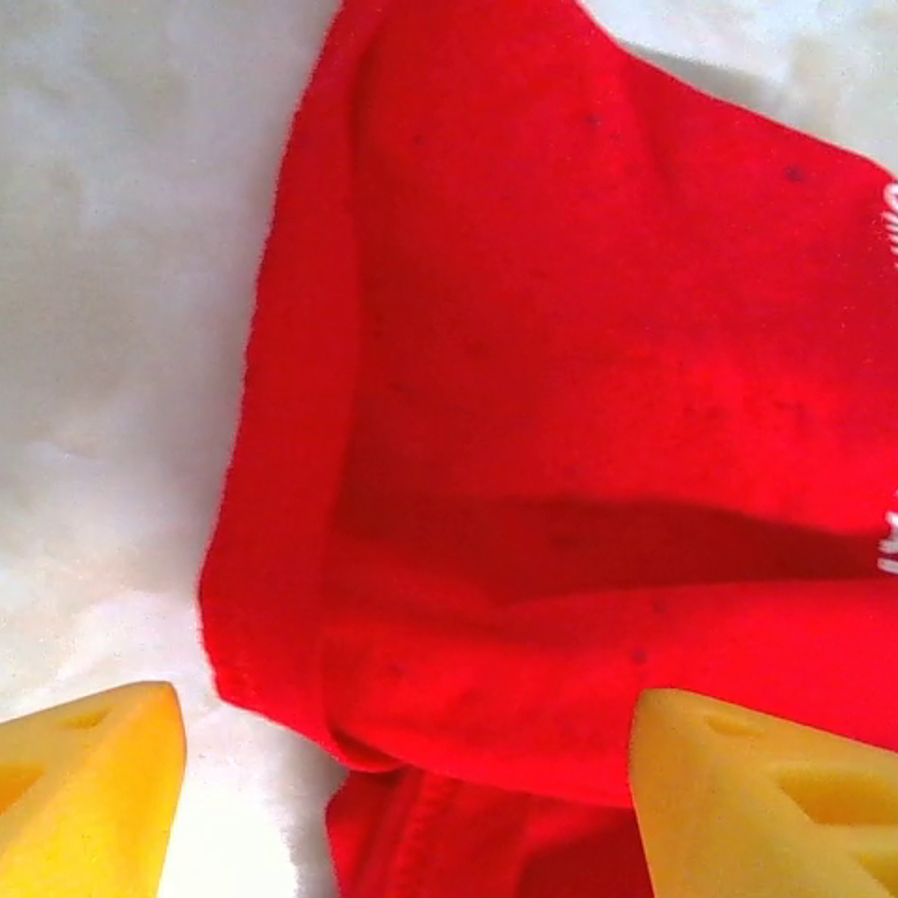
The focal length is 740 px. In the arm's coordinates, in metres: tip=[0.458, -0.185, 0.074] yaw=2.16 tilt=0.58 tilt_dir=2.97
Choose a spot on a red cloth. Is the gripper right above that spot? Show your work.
Red cloth: pixel (620, 403)
Where the gripper would land: (338, 662)
Offset right in the picture ≈ 0.050 m
Offset up in the picture ≈ 0.042 m
Picture right, in the arm's axes = (cos(yaw), sin(yaw)) = (cos(2.16), sin(2.16)) = (-0.556, 0.831)
Picture up, in the arm's axes = (-sin(yaw), cos(yaw)) = (-0.831, -0.556)
Move = offset right × picture right + offset up × picture up = 0.050 × (-0.556, 0.831) + 0.042 × (-0.831, -0.556) = (-0.063, 0.018) m
New position = tip + move = (0.458, -0.185) + (-0.063, 0.018) = (0.395, -0.167) m
Length of the move = √((-0.063)² + 0.018²) = 0.066 m
Lined up (within 0.02 m)? 0.066 ≥ 0.02, so no
